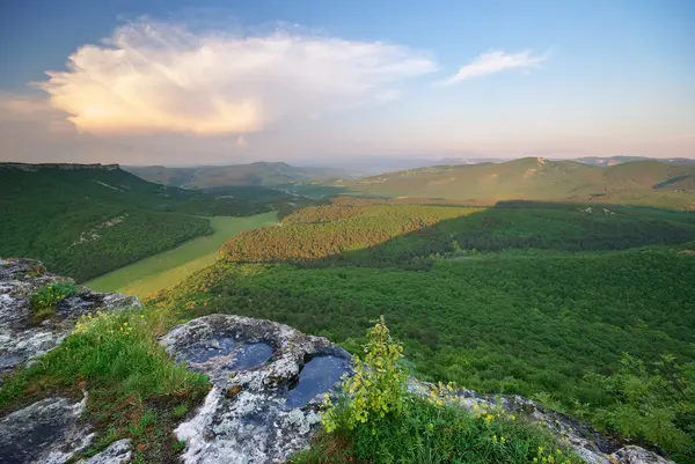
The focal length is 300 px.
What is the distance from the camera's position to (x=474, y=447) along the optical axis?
446 centimetres

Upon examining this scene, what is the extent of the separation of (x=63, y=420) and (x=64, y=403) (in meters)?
0.48

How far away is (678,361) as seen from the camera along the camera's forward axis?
31922 mm

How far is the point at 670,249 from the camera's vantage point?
7325cm

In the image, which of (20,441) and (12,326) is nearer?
(20,441)

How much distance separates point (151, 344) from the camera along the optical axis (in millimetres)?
6945

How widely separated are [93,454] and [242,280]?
73.5 m

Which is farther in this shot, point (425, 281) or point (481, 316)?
point (425, 281)

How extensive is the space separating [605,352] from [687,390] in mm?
29870

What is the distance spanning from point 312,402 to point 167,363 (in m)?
3.18

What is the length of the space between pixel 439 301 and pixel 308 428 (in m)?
54.9

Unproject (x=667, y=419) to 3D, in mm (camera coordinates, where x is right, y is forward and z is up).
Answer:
(9364, 8789, -5486)

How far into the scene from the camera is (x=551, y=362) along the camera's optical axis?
28.9m

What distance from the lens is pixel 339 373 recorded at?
759 centimetres

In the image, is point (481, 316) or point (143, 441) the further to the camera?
point (481, 316)

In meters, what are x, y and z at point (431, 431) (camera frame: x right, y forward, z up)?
(1.25, 4.48, -2.97)

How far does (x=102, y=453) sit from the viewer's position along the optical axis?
4656mm

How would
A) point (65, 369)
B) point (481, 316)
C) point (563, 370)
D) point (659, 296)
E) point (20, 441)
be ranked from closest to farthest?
point (20, 441) → point (65, 369) → point (563, 370) → point (481, 316) → point (659, 296)

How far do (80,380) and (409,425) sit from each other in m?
6.62

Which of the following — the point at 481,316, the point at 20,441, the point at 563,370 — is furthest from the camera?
the point at 481,316

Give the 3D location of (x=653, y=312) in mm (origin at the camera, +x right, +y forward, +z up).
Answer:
(54015, 53000, -14295)

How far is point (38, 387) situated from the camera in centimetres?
603

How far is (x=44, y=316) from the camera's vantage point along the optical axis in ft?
28.8
